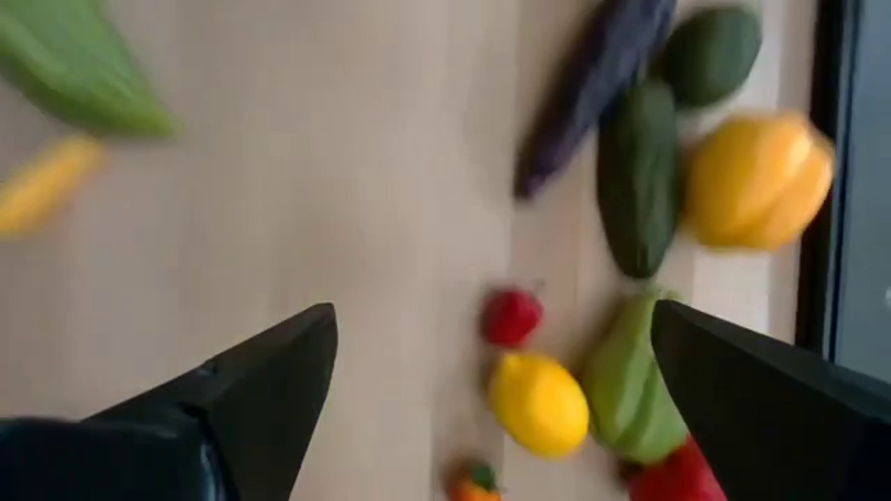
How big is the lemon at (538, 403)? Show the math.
Actual span ≈ 6.5 cm
Endpoints: (498, 363), (580, 445)
Span in pixels = √((580 − 498)² + (445 − 363)²) = 116 px
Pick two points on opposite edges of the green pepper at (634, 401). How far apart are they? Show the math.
Actual span ≈ 9.6 cm
Endpoints: (626, 302), (640, 462)
Span in pixels = √((640 − 626)² + (462 − 302)²) = 161 px
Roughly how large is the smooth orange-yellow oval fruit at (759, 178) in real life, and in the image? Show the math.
Actual span ≈ 7.7 cm
Endpoints: (759, 116), (759, 248)
Span in pixels = 248 − 116 = 132 px
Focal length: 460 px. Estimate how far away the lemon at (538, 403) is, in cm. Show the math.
Depth = focal length × actual span ÷ span in pixels = 460 × 6.5 ÷ 116 = 25.8 cm
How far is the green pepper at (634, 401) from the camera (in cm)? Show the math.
Depth = focal length × actual span ÷ span in pixels = 460 × 9.6 ÷ 161 = 27.4 cm
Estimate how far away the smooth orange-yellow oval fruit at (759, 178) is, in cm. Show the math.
Depth = focal length × actual span ÷ span in pixels = 460 × 7.7 ÷ 132 = 26.8 cm
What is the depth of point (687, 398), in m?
0.094
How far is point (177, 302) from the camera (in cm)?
24.0
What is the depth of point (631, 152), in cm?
27.8
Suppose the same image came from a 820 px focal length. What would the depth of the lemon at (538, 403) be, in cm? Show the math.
Depth = focal length × actual span ÷ span in pixels = 820 × 6.5 ÷ 116 = 45.9 cm
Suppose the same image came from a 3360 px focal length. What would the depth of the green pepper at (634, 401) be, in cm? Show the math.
Depth = focal length × actual span ÷ span in pixels = 3360 × 9.6 ÷ 161 = 200.3 cm
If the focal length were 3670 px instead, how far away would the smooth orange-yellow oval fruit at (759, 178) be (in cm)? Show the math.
Depth = focal length × actual span ÷ span in pixels = 3670 × 7.7 ÷ 132 = 214.1 cm
